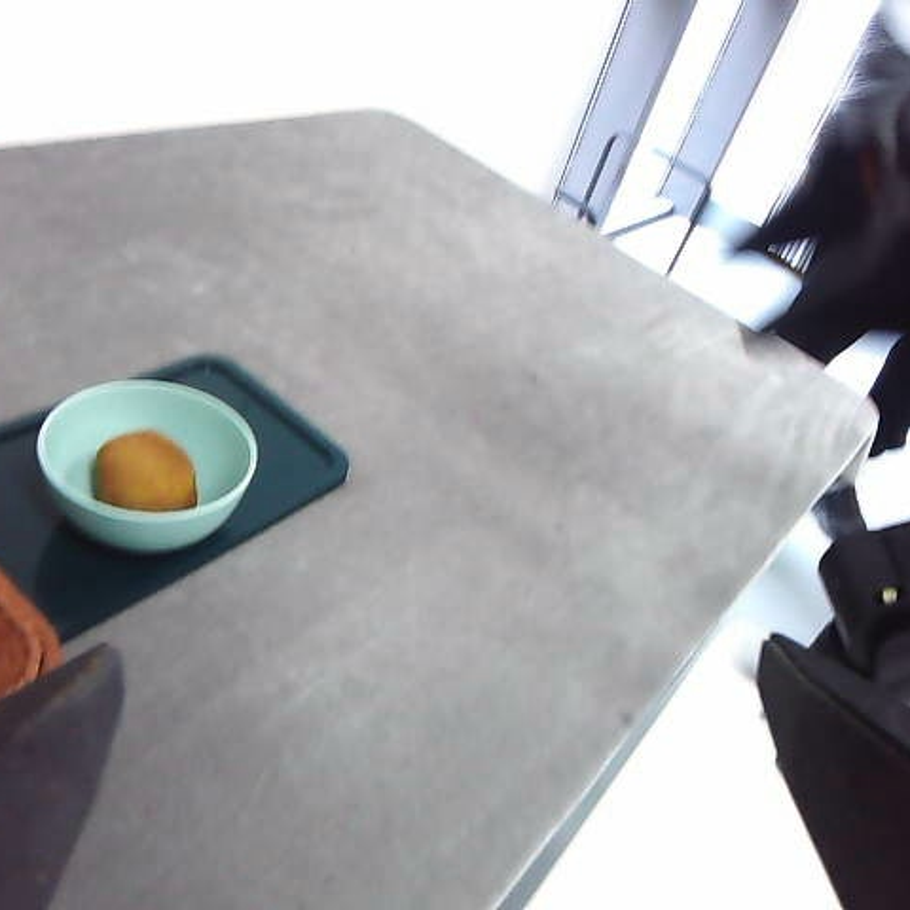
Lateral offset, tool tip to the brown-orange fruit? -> left by 177 mm
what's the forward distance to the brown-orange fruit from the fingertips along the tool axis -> about 364 mm
